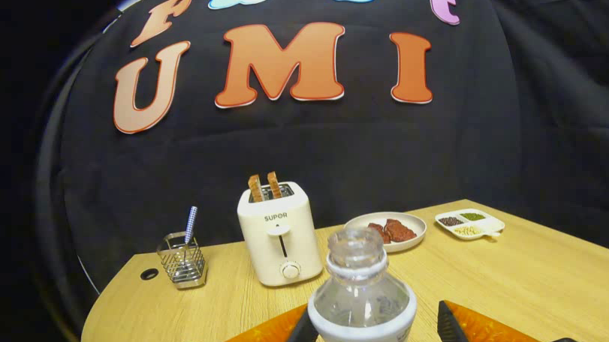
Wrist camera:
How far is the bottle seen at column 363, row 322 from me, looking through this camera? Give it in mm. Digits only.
87
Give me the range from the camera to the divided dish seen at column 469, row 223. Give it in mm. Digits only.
469
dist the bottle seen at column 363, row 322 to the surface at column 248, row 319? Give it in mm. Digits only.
285
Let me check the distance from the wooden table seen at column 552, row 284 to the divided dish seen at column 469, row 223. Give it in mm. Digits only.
276
